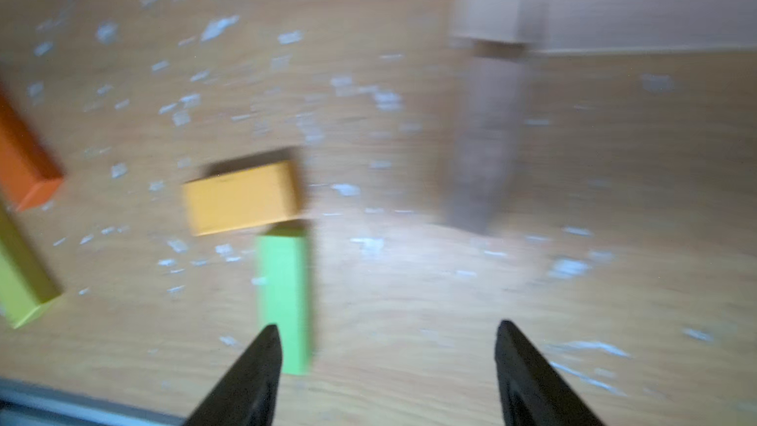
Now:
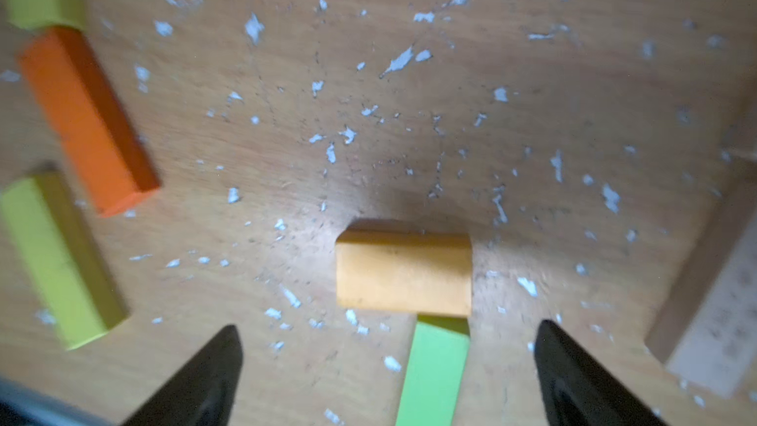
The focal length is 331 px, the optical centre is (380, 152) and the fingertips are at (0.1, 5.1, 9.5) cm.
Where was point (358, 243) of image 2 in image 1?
[199, 180]
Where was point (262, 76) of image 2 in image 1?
[118, 68]
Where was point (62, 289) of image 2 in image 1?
[0, 277]
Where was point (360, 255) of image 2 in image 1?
[202, 190]
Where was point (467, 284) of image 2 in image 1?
[288, 194]
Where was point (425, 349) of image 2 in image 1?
[269, 257]
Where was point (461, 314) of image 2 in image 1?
[287, 219]
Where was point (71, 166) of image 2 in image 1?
out of view
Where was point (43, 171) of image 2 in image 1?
out of view
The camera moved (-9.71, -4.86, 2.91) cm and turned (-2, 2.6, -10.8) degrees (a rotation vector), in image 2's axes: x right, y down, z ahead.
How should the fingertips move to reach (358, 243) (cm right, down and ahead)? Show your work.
Same point in image 1: (199, 180)
Lens distortion: small
Without the rotation = (199, 180) rotated by (2, -2.6, 10.8) degrees = (178, 132)
Disparity in x = 178 - 358 = -180 px
Pixels from centre = 178 - 380 = -202 px
Depth = (focal length * move right - pixels from centre * move ahead) / disparity = (331 * (-9.71) - (-202) * 2.91) / (-180) = (-3214.01 - (-587.82)) / (-180) = -2626.19 / (-180) = 14.6 cm
Right of the camera ≈ -1.0 cm
Down from the camera ≈ 3.8 cm
Offset = (right, down, depth) - fingertips = (-1.0, 3.8, 14.6) - (0.1, 5.1, 9.5) = (-1.1, -1.3, 5.1) cm
Between the fingers? no
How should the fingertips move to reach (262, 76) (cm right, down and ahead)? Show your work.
Same point in image 1: (118, 68)
Lens distortion: small
Without the rotation = (118, 68) rotated by (2, -2.6, 10.8) degrees = (112, 1)
Disparity in x = 112 - 262 = -150 px
Pixels from centre = 112 - 380 = -268 px
Depth = (focal length * move right - pixels from centre * move ahead) / disparity = (331 * (-9.71) - (-268) * 2.91) / (-150) = (-3214.01 - (-779.88)) / (-150) = -2434.13 / (-150) = 16.2 cm
Right of the camera ≈ -5.8 cm
Down from the camera ≈ -3.5 cm
Offset = (right, down, depth) - fingertips = (-5.8, -3.5, 16.2) - (0.1, 5.1, 9.5) = (-5.9, -8.6, 6.7) cm
Between the fingers? no
